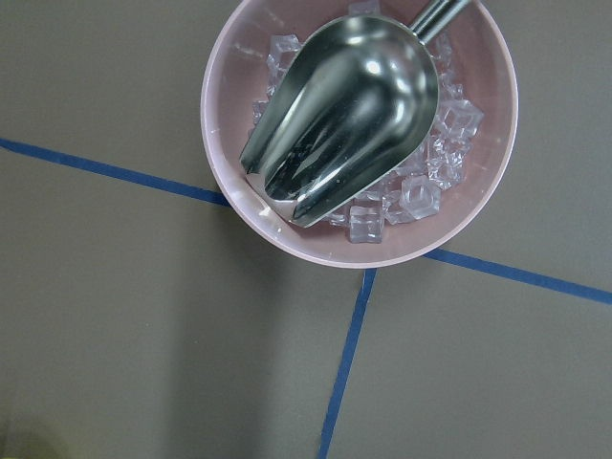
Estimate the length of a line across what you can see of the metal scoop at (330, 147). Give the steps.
Real size ≈ 14.6 cm
Edges: (288, 219), (403, 25)
Size in pixels = √((403 − 288)² + (219 − 25)²) = 226 px
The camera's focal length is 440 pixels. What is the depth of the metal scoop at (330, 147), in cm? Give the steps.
Depth = focal length × real size / size in pixels = 440 × 14.6 / 226 = 28.4 cm
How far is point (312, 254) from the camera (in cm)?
28.7
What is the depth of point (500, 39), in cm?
27.3
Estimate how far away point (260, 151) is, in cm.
30.4
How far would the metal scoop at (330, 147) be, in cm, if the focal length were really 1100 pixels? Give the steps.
Depth = focal length × real size / size in pixels = 1100 × 14.6 / 226 = 71.1 cm
